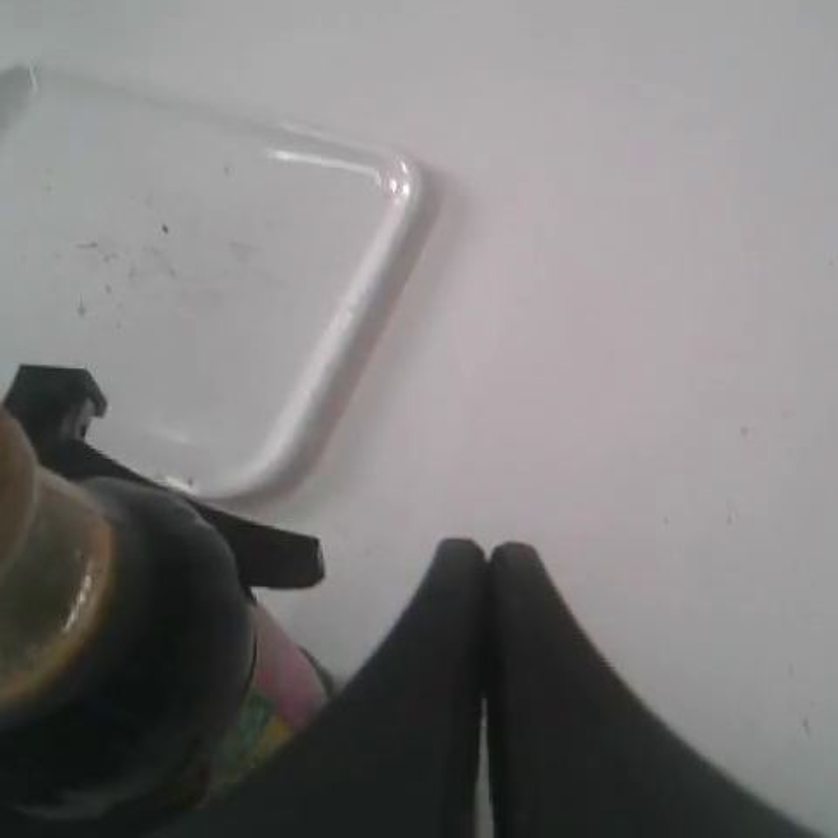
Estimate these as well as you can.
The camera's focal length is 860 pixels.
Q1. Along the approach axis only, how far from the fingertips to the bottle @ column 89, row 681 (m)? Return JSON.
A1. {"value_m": 0.018}

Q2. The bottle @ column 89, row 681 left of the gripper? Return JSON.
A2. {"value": true}

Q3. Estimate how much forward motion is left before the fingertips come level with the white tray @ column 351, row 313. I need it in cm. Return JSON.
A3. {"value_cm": 27.2}

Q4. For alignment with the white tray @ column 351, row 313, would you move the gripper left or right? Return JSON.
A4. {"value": "left"}

